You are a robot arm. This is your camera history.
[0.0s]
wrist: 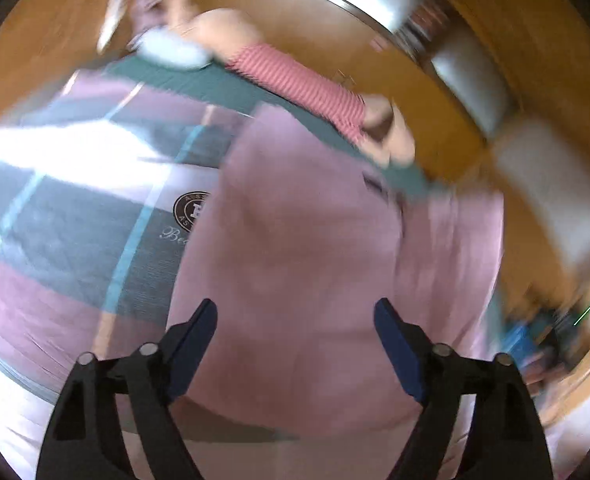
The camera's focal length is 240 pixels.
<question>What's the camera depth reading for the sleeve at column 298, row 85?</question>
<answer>78.0 centimetres</answer>
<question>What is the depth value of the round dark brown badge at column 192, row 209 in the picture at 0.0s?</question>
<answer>33.2 centimetres</answer>
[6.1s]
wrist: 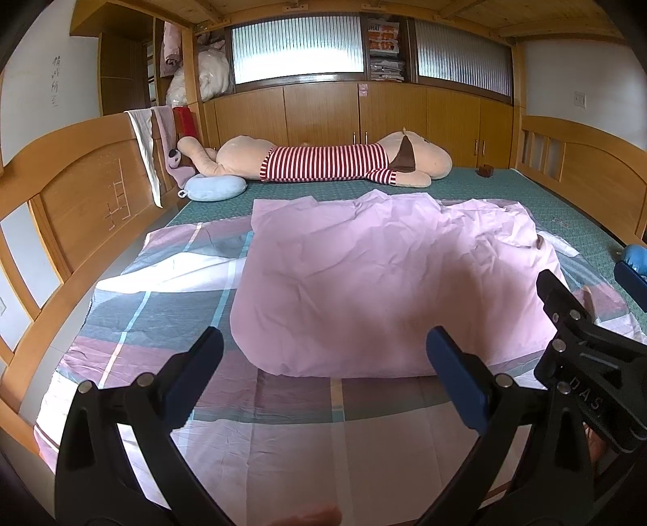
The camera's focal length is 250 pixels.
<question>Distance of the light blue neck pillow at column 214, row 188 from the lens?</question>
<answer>98.3 centimetres</answer>
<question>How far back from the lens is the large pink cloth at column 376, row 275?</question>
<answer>32.3 centimetres</answer>
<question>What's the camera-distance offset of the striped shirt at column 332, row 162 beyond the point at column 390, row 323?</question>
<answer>76.4 centimetres</answer>
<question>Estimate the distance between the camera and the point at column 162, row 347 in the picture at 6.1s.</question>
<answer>37.5 centimetres</answer>
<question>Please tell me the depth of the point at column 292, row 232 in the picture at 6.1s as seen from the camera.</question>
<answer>39.8 centimetres</answer>
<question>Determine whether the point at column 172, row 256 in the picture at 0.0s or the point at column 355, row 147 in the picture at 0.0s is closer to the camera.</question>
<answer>the point at column 172, row 256 in the picture at 0.0s</answer>
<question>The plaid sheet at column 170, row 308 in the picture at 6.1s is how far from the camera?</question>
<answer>46.3 centimetres</answer>
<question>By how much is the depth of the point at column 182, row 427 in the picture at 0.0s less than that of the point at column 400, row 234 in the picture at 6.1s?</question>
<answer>19.3 centimetres</answer>
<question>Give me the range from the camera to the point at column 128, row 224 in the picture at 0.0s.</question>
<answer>26.1 centimetres</answer>
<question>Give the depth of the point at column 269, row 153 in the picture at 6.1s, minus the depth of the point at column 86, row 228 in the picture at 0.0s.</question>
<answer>84.5 centimetres</answer>
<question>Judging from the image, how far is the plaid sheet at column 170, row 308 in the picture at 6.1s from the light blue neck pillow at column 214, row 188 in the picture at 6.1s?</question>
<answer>68.3 centimetres</answer>
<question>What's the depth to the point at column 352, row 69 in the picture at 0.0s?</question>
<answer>99.0 centimetres</answer>
